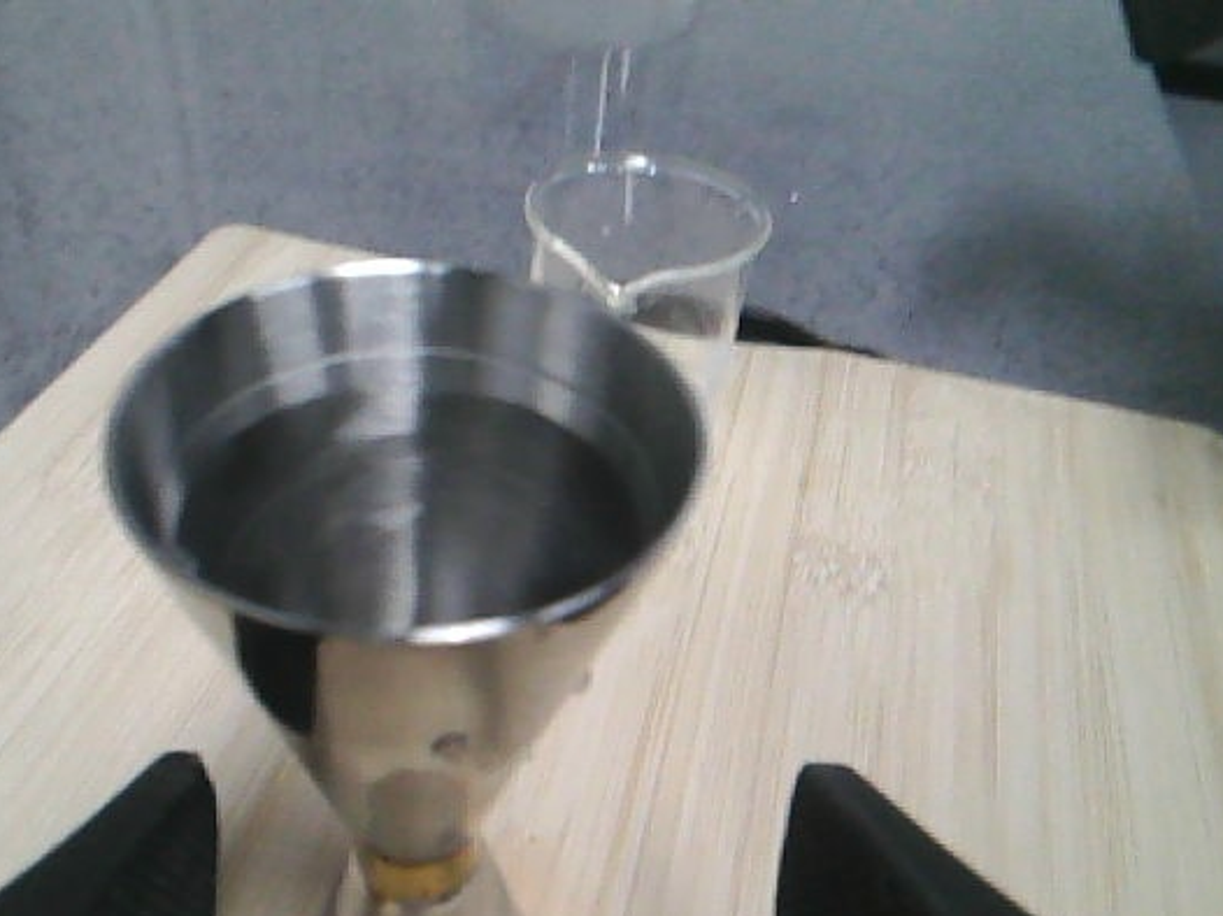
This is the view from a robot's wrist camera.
From where this photo was taken, how far away is the jigger at (405, 475)? (in inches) Format: JSON
=> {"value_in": 4.8}
Is the jigger at (405, 475) small enough across to fit a 4.2 inches opening? Format: JSON
=> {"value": true}
